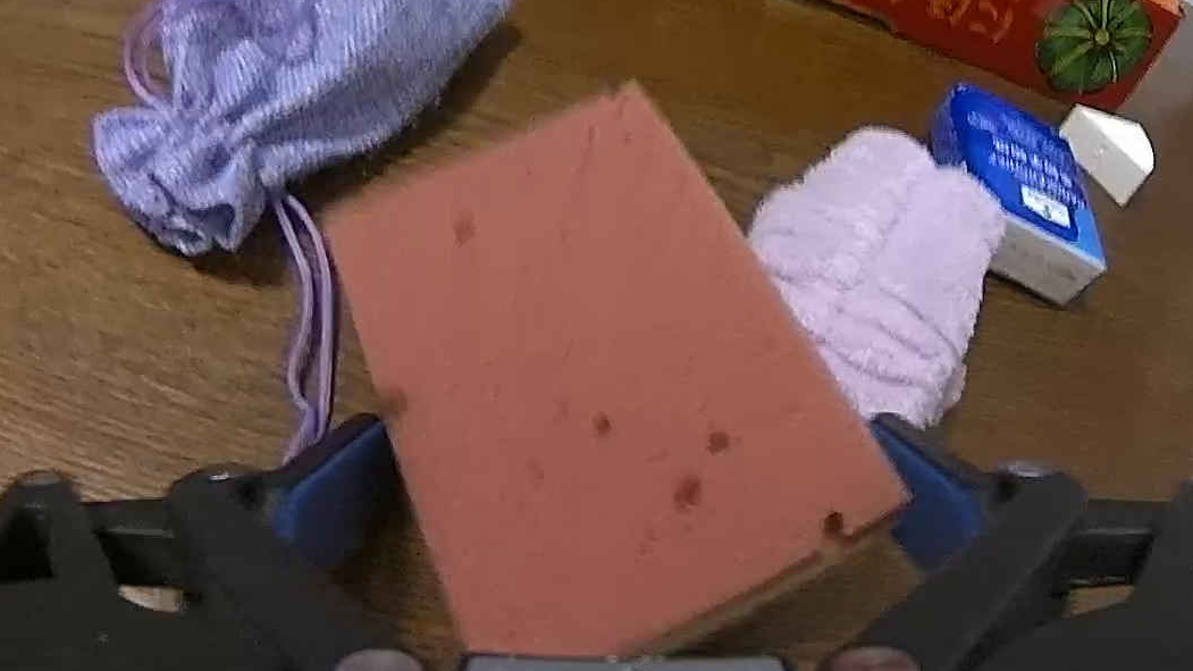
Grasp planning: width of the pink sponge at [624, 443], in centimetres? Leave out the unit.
7
